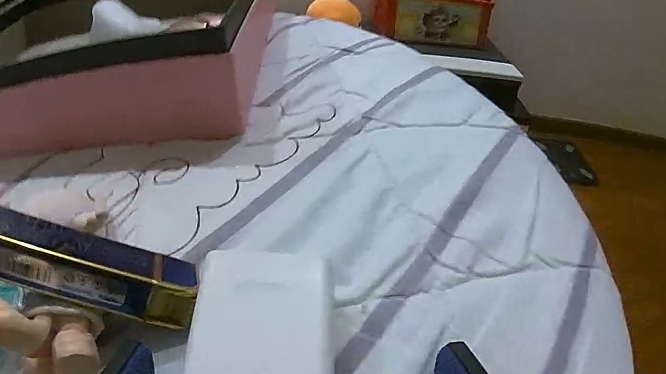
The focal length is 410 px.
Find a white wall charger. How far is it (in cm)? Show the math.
Pixel: (259, 338)
Edges: (183, 358), (333, 370)
Span in the image = sqrt((333 - 183)^2 + (370 - 358)^2) = 150 px
True span: about 3.8 cm
Distance from the camera = focal length * true span / span in the image = 410 * 3.8 / 150 = 10.4 cm
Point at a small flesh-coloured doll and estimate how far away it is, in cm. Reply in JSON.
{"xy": [52, 338], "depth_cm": 10.7}
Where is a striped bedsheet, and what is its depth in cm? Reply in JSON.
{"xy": [434, 195], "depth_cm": 16.1}
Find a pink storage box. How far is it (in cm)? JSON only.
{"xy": [113, 93], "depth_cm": 17.8}
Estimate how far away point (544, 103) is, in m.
1.334
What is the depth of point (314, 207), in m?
0.159
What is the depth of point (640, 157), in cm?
134.8
